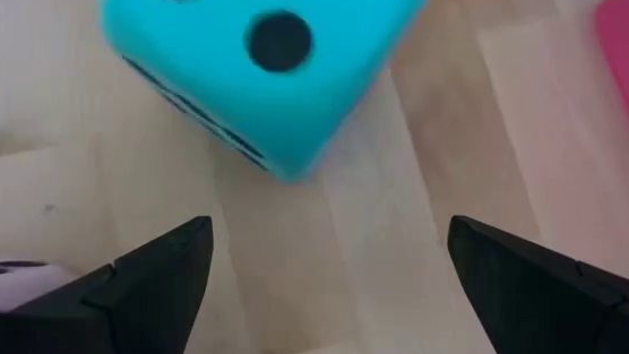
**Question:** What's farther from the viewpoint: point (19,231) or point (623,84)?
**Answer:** Point (623,84).

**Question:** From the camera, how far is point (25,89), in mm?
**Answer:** 157 mm.

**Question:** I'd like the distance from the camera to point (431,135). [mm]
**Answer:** 172 mm.

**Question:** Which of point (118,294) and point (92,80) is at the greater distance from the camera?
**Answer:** Point (92,80).

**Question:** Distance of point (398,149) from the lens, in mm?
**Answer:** 170 mm.

